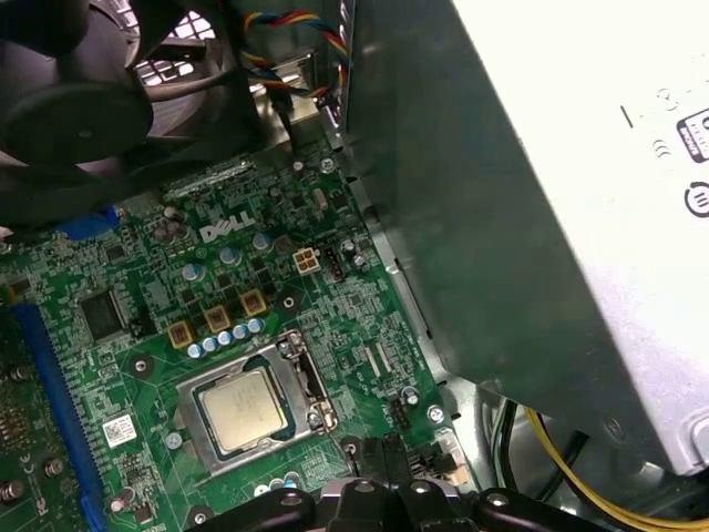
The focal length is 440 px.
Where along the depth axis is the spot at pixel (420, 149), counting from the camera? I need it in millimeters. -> 129
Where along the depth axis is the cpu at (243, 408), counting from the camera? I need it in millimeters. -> 201
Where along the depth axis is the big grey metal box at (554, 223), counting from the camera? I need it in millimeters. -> 79
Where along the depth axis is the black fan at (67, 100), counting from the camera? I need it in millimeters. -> 107
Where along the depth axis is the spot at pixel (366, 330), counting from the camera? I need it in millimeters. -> 214
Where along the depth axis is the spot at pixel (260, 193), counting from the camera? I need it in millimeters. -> 219
